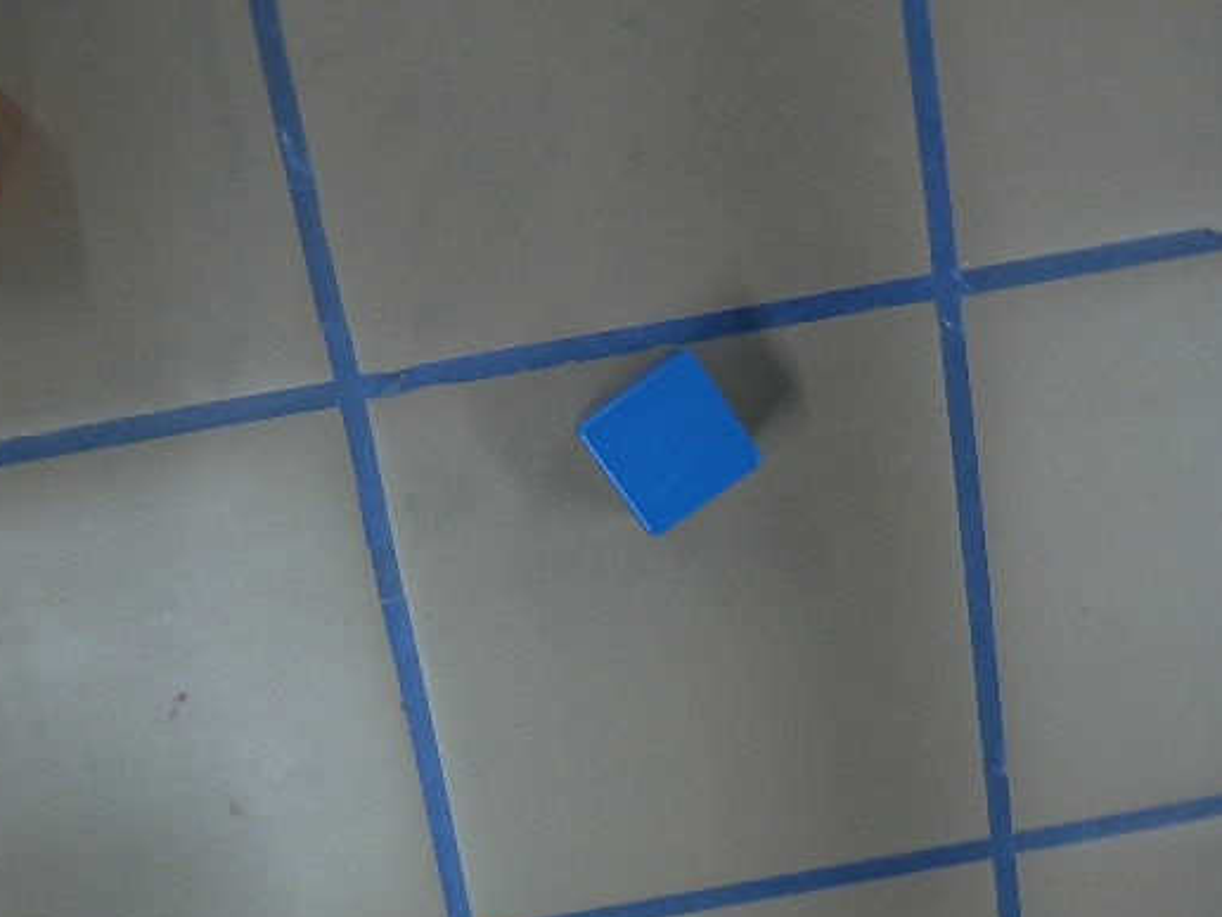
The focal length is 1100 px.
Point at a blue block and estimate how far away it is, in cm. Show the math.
Location: (669, 439)
Opposite edges: (630, 386), (709, 498)
Apparent span = √((709 − 630)² + (498 − 386)²) = 137 px
Physical span ≈ 4.9 cm
Depth = focal length × physical span / apparent span = 1100 × 4.9 / 137 = 39.3 cm
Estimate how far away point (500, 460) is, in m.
0.44
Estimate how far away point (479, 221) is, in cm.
42.1
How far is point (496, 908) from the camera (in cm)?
47.8
